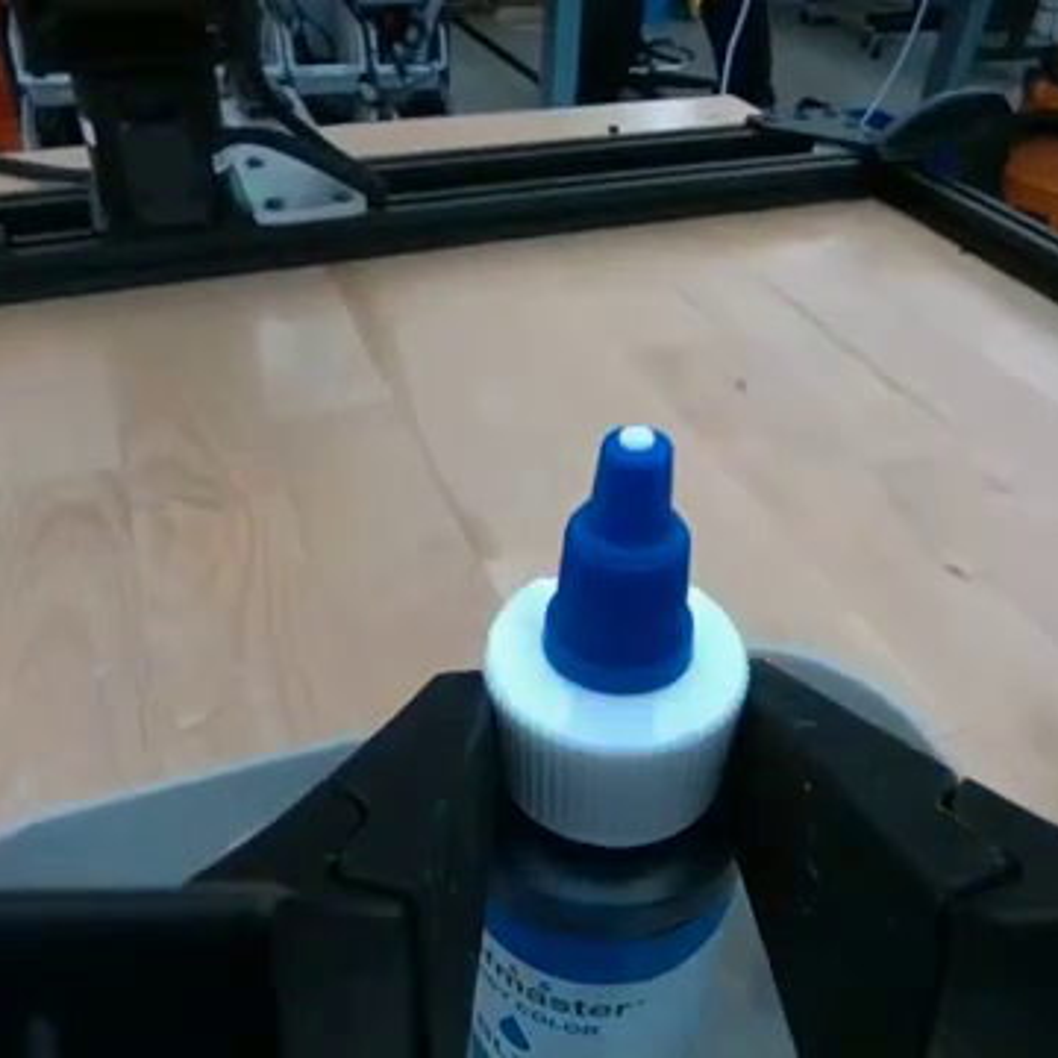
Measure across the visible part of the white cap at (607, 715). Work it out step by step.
Physical span ≈ 2.2 cm
Endpoints: (497, 708), (731, 723)
Span in the image = √((731 - 497)² + (723 - 708)²) = 234 px
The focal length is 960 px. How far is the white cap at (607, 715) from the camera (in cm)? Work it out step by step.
Distance from the camera = focal length × physical span / span in the image = 960 × 2.2 / 234 = 9.0 cm
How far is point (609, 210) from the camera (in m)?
0.46
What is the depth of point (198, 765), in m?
0.22
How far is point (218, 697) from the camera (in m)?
0.24
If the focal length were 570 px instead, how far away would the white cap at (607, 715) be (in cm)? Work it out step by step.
Distance from the camera = focal length × physical span / span in the image = 570 × 2.2 / 234 = 5.4 cm
